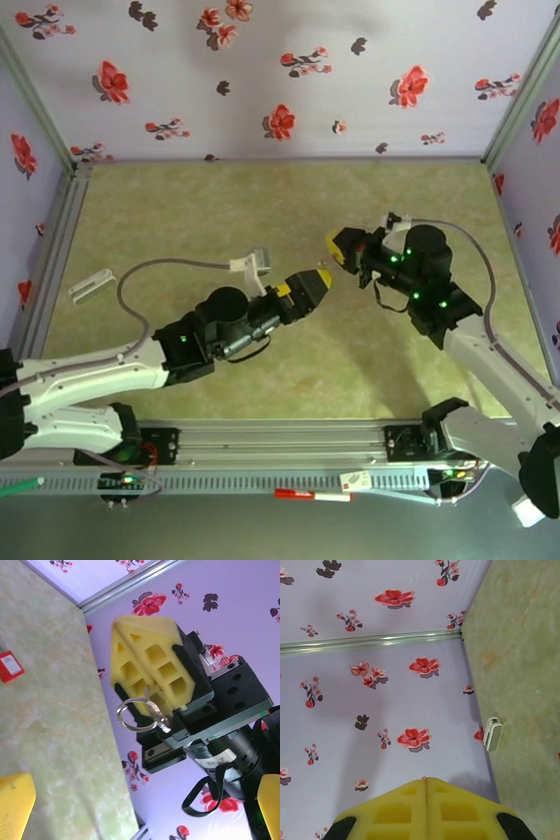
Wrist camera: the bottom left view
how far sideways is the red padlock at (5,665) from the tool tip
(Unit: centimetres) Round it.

24 centimetres to the left.

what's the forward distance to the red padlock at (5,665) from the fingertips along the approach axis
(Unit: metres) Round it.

0.28 metres.

